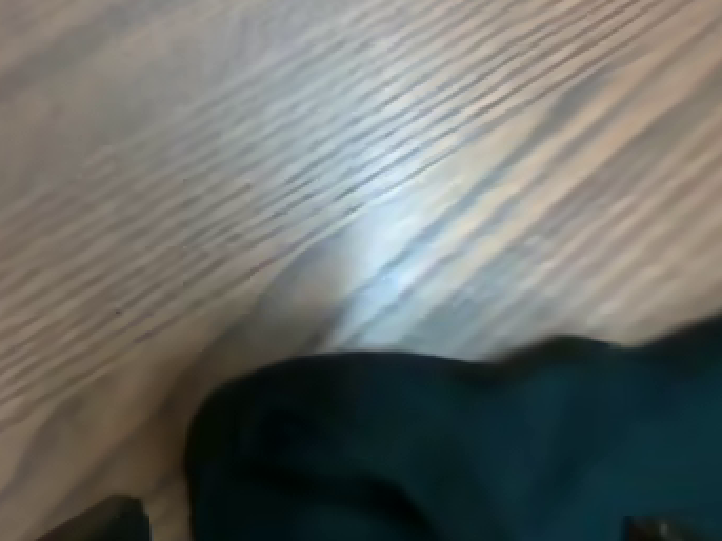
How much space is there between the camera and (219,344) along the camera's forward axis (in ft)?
0.680

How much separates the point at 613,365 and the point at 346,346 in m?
0.082

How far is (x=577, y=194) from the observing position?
21.7 cm

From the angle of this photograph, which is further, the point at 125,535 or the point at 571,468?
the point at 571,468

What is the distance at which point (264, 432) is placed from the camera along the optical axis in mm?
191

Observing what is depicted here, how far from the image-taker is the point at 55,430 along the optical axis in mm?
203

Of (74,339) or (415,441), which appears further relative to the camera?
(74,339)

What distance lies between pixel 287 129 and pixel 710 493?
169mm

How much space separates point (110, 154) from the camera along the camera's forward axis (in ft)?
0.675

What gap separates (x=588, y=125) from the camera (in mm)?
218

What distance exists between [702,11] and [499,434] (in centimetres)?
15.4

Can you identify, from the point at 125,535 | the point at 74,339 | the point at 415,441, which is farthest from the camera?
the point at 74,339

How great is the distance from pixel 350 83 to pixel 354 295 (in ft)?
0.214

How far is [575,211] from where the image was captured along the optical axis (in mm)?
217

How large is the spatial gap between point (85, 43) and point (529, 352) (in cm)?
16.4

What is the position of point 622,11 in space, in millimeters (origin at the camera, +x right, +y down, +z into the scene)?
(84, -84, 219)

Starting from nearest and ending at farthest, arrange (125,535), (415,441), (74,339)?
(125,535) < (415,441) < (74,339)

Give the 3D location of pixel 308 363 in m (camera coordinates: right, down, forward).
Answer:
(-0.015, 0.027, 0.200)

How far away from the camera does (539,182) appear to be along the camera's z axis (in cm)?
21.6

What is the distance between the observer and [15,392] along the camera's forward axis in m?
0.203

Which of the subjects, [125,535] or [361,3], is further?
[361,3]

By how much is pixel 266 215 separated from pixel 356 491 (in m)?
0.085

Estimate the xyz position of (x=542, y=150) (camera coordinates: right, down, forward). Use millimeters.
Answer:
(58, -38, 216)
